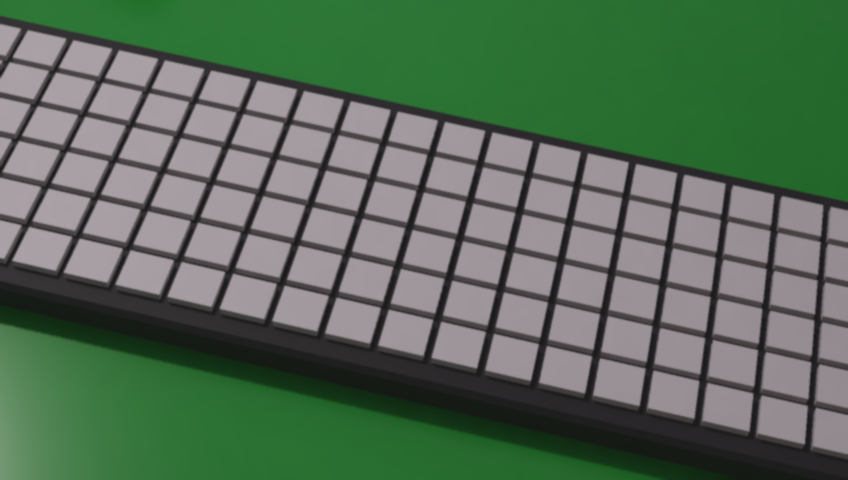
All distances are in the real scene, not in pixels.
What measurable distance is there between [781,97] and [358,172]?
19.2 centimetres

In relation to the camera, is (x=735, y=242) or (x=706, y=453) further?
(x=735, y=242)

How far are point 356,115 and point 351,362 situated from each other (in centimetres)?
11.5

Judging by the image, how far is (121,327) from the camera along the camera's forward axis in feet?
1.815

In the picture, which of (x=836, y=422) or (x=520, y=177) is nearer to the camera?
(x=836, y=422)

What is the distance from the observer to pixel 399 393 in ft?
1.791

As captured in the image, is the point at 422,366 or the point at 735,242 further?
the point at 735,242

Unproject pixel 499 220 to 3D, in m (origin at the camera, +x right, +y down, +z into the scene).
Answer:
(0.028, -0.007, 0.584)

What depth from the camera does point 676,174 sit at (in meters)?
0.606

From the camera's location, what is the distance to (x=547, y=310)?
0.563 m

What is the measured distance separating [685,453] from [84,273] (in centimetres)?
21.8

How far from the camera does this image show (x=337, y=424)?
0.543 metres

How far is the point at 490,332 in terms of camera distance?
1.820 feet

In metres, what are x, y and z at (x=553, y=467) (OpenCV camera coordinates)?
(0.044, 0.078, 0.539)

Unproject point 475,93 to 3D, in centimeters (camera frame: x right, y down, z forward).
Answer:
(2.1, -6.1, 65.0)

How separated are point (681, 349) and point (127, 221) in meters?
0.204

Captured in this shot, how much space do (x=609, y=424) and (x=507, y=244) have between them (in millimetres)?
82

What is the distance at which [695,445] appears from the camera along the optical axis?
533mm

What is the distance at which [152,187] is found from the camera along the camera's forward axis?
583mm

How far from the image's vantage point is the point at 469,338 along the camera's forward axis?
1.800 ft
